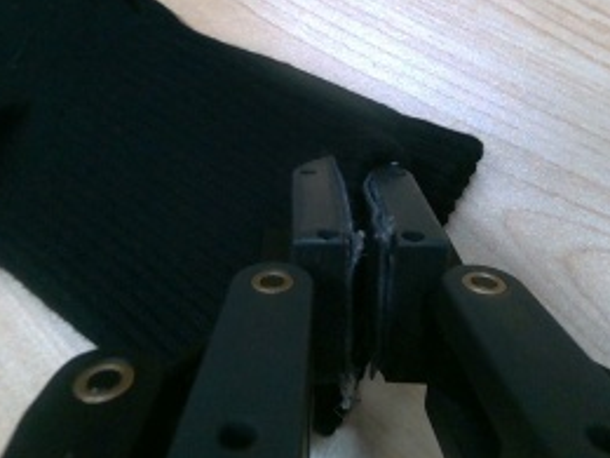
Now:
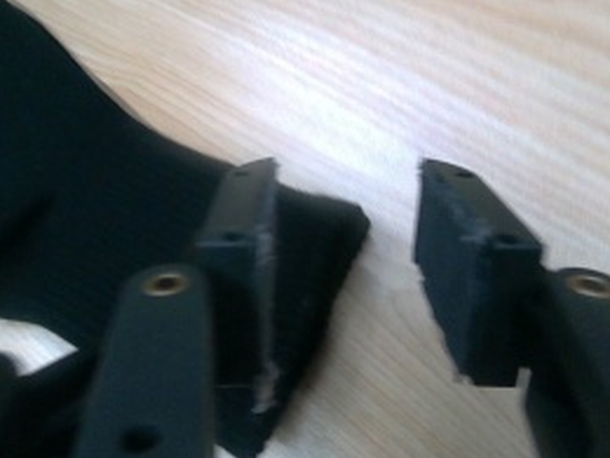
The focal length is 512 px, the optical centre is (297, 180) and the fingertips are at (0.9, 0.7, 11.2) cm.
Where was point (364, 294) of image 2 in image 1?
[468, 211]
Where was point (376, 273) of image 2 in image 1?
[486, 183]
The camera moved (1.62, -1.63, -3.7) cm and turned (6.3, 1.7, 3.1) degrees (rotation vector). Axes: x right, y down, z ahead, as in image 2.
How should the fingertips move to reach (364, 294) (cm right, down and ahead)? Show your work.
Same point in image 1: (468, 211)
Lens distortion: small
Without the rotation = (468, 211) rotated by (-6.3, -1.7, -3.1) degrees = (456, 259)
Shift in x = 456 - 364 = 92 px
Pixels from centre = 456 - 297 = 159 px
Depth = (focal length · move right - pixels from centre · move ahead) / shift = (512 · 1.62 - 159 · (-3.7)) / 92 = (829.44 - (-588.3)) / 92 = 1417.74 / 92 = 15.4 cm
Right of the camera = (x - centre x) · depth / focal length = (364 - 297) · 15.4 / 512 = 2.0 cm
Down from the camera = (y - centre y) · depth / focal length = (294 - 180) · 15.4 / 512 = 3.4 cm
From the fingertips = (right, down, depth) - fingertips = (2.0, 3.4, 15.4) - (0.9, 0.7, 11.2) = (1.1, 2.7, 4.2) cm
Between the fingers? no
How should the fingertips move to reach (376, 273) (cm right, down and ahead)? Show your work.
Same point in image 1: (486, 183)
Lens distortion: small
Without the rotation = (486, 183) rotated by (-6.3, -1.7, -3.1) degrees = (471, 229)
Shift in x = 471 - 376 = 95 px
Pixels from centre = 471 - 297 = 174 px
Depth = (focal length · move right - pixels from centre · move ahead) / shift = (512 · 1.62 - 174 · (-3.7)) / 95 = (829.44 - (-643.8)) / 95 = 1473.24 / 95 = 15.5 cm
Right of the camera = (x - centre x) · depth / focal length = (376 - 297) · 15.5 / 512 = 2.4 cm
Down from the camera = (y - centre y) · depth / focal length = (273 - 180) · 15.5 / 512 = 2.8 cm
From the fingertips = (right, down, depth) - fingertips = (2.4, 2.8, 15.5) - (0.9, 0.7, 11.2) = (1.5, 2.1, 4.3) cm
Between the fingers? no
